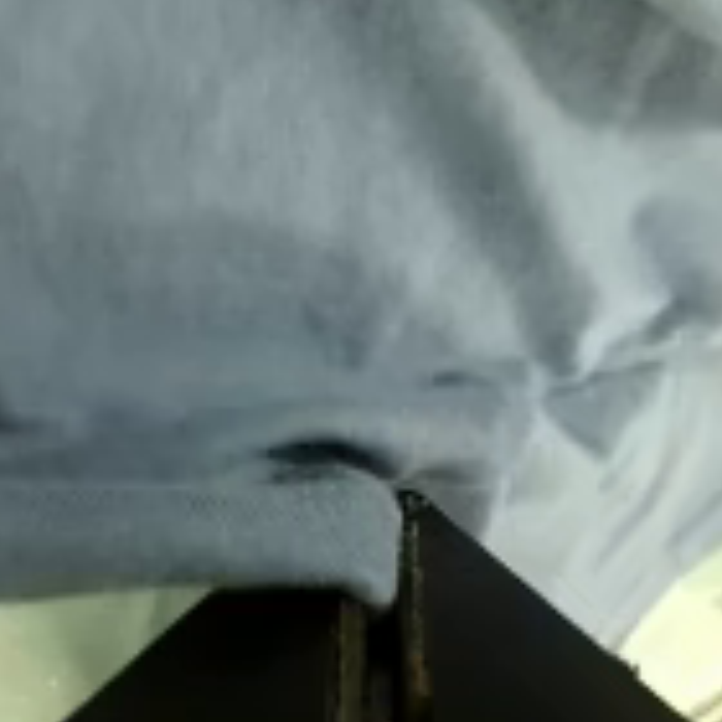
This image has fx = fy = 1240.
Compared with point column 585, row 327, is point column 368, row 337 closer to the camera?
yes
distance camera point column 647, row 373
around 259 millimetres
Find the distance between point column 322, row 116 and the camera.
around 164 millimetres
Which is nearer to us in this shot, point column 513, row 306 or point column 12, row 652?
point column 12, row 652
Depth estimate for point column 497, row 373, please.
around 217 millimetres
